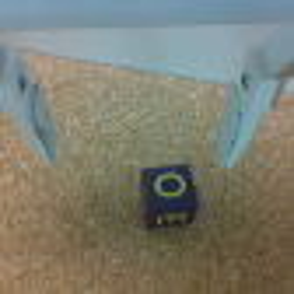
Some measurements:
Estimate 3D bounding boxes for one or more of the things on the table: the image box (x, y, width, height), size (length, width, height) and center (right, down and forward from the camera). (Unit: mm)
- dark purple letter cube: [144, 164, 56, 64], [37, 36, 35], [15, 38, 272] mm

